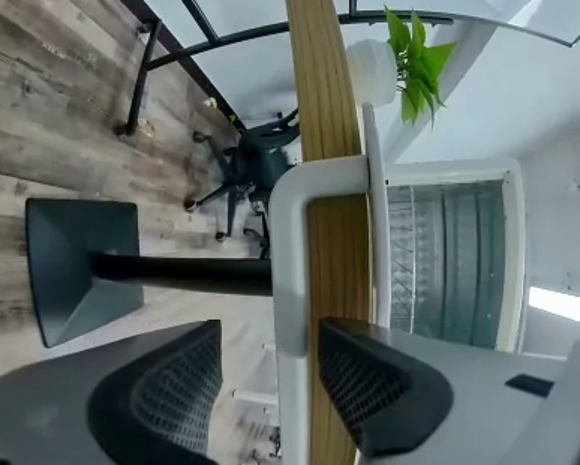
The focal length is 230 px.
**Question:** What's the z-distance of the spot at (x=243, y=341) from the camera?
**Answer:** It's about 68.3 inches away.

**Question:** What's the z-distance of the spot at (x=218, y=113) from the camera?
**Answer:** It's about 51.1 inches away.

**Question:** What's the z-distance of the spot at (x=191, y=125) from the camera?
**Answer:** It's about 40.3 inches away.

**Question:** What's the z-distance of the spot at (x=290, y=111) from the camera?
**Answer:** It's about 57.9 inches away.

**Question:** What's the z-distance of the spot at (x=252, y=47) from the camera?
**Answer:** It's about 33.9 inches away.

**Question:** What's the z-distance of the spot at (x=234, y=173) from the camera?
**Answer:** It's about 48.8 inches away.

